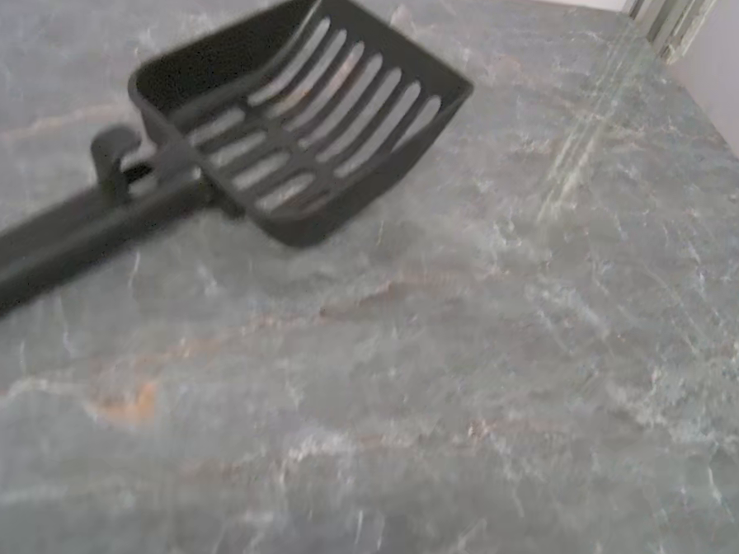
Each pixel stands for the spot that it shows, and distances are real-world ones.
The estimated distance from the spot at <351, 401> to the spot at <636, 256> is 0.150 meters.
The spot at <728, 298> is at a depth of 0.242 meters.
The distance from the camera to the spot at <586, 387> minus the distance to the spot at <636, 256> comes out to -0.053 meters.
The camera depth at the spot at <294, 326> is 0.189 meters.
